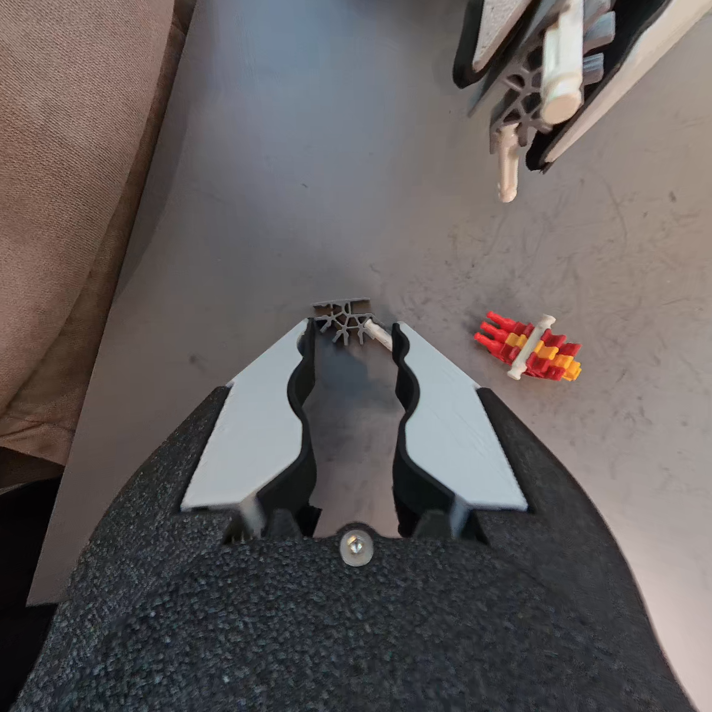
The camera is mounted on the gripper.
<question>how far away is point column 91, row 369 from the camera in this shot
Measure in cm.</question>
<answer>around 16.9cm</answer>
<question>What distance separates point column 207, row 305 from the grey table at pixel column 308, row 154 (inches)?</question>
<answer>around 3.7in</answer>
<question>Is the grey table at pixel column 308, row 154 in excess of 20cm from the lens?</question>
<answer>no</answer>
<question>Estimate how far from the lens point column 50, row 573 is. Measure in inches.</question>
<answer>around 6.2in</answer>
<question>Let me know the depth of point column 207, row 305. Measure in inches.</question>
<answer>around 6.1in</answer>
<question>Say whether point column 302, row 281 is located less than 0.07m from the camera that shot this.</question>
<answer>no</answer>
